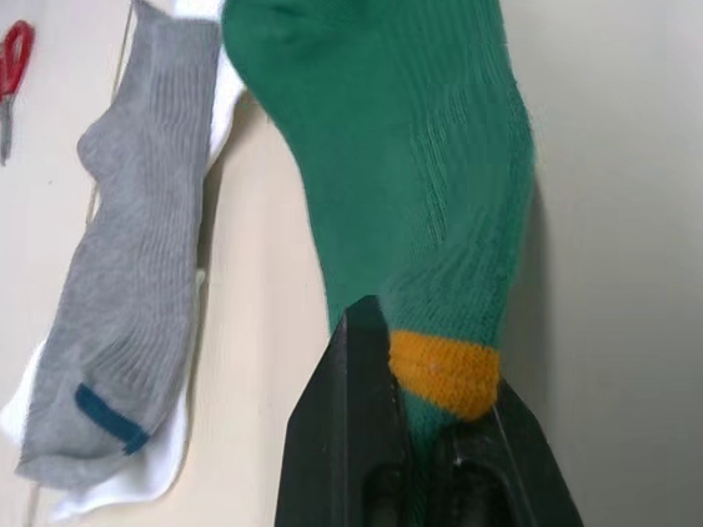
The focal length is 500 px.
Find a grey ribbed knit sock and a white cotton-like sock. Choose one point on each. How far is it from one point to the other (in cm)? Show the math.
Grey ribbed knit sock: at (110, 376), depth ~ 17.4 cm
White cotton-like sock: at (149, 476), depth ~ 16.6 cm
Offset across the image ~ 3.6 cm
Depth offset = 17.4 - 16.6 = 0.8 cm
Straight-line distance = sqrt(offset across the image**2 + depth offset**2) = sqrt(3.6**2 + 0.8**2) = 3.7 cm
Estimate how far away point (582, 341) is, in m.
0.101
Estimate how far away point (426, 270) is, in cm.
7.3
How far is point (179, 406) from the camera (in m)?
0.168
